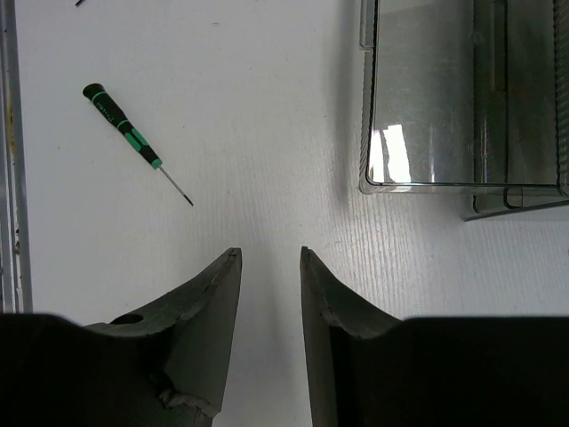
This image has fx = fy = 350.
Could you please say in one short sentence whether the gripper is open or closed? The gripper is open.
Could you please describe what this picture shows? A robot gripper's two black fingers are seen over a pale surface with a green and black screwdriver lying on it and a clear, dark-tinted plastic container at the upper right.
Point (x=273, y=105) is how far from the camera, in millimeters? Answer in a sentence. Measured from the camera, point (x=273, y=105) is 320 mm away.
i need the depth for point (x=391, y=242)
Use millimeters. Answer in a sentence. Point (x=391, y=242) appears at a camera distance of 301 mm.
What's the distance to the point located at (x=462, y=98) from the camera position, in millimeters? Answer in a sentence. From where the picture was taken, the point located at (x=462, y=98) is about 305 mm away.
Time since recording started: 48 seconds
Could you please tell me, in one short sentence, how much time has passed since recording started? 48 seconds have passed since recording started.
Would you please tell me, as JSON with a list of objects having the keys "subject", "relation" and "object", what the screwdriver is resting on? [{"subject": "screwdriver", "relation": "on", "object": "pale flat surface"}]
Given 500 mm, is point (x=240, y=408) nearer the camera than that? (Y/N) Y
